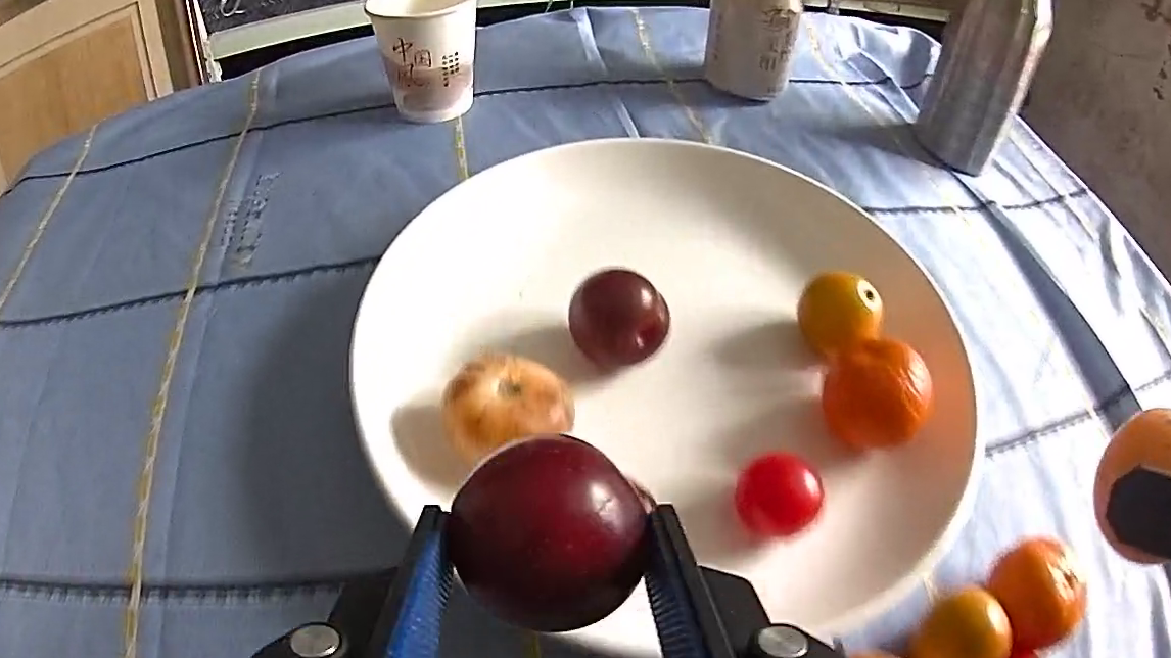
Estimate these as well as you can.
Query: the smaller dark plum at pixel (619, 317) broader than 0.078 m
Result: no
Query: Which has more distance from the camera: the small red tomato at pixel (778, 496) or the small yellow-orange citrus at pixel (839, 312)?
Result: The small yellow-orange citrus, it's more distant.
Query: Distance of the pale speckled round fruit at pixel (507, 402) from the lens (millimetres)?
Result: Roughly 208 mm from the viewpoint.
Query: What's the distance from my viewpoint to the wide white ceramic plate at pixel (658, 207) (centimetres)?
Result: Roughly 31.2 cm from the viewpoint.
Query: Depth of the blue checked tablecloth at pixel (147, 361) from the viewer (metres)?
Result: Its depth is about 0.271 m.
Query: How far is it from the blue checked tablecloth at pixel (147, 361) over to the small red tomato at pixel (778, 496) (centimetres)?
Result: About 29.0 cm.
